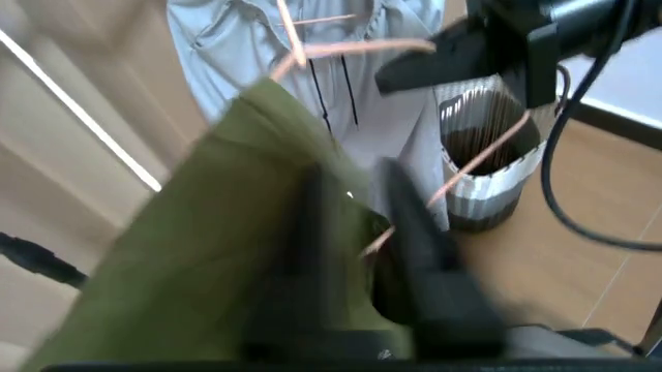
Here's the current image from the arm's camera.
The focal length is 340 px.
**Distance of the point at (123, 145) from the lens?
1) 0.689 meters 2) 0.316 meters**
1

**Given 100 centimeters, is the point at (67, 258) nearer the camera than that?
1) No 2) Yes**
2

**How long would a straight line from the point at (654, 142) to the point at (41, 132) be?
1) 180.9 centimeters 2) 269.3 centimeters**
1

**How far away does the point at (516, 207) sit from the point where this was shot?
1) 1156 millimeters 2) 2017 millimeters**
1

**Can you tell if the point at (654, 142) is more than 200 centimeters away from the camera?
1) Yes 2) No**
2

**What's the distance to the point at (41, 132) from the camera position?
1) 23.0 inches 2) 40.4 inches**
1

